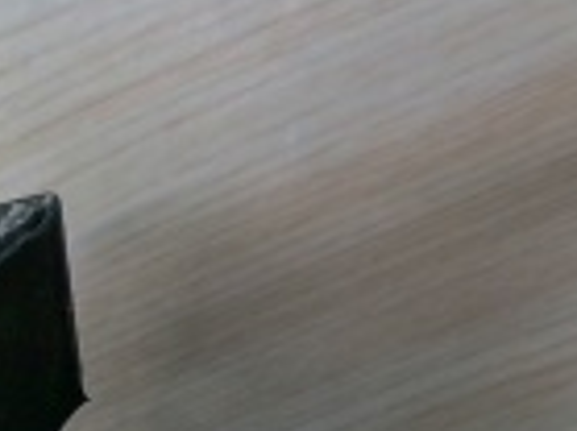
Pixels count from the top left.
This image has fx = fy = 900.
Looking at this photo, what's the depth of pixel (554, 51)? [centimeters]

around 9.8cm

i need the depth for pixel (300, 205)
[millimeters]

around 108mm

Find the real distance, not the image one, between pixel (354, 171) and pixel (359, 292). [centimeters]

around 1.5cm

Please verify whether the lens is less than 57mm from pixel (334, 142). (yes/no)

no

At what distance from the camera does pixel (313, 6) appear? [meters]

around 0.103m

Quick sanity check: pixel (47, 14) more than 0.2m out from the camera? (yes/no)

no

